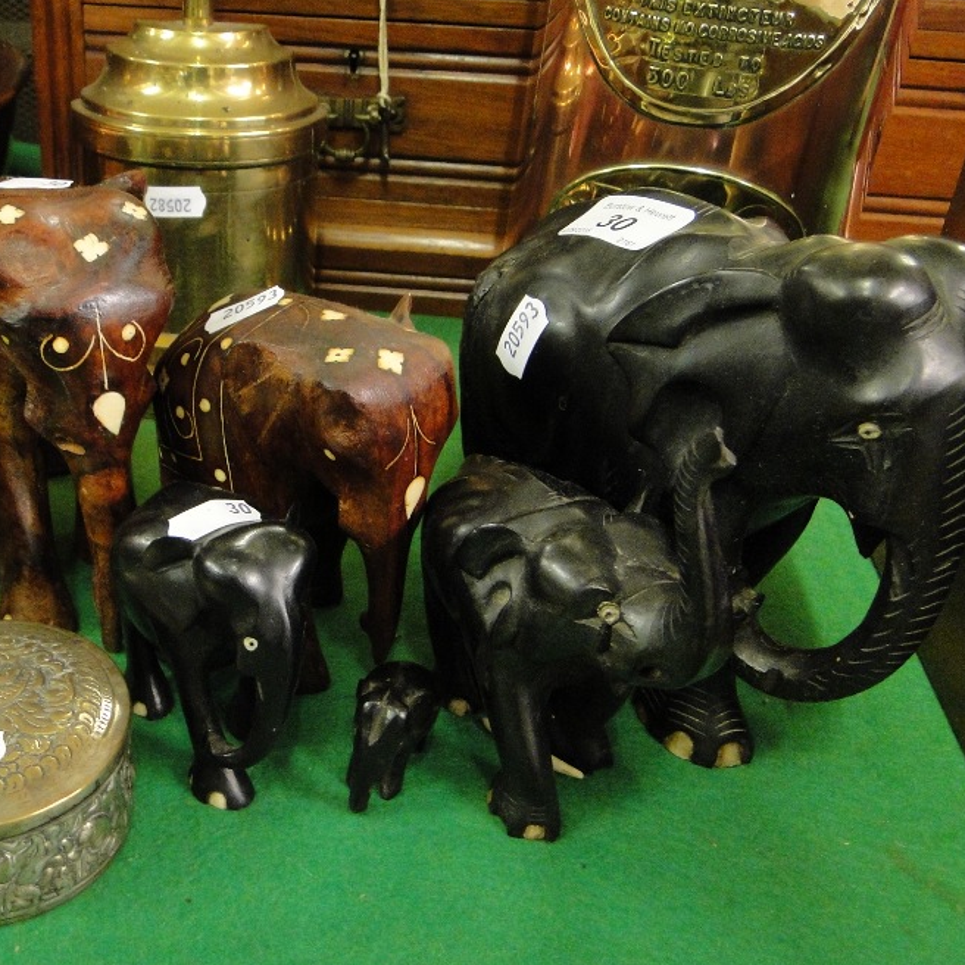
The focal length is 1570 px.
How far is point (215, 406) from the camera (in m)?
0.60
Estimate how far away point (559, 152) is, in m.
0.79
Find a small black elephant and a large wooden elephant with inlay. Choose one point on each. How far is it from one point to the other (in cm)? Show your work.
Small black elephant: pixel (567, 614), depth ≈ 52.7 cm
Large wooden elephant with inlay: pixel (41, 359), depth ≈ 56.7 cm
Offset across the image ≈ 20.3 cm
Depth offset = 56.7 − 52.7 = 4.0 cm
Distance = √(offset across the image² + depth offset²) = √(20.3² + 4.0²) = 20.7 cm
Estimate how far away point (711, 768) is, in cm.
61.5
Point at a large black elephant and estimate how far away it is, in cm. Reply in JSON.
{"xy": [774, 393], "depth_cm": 52.0}
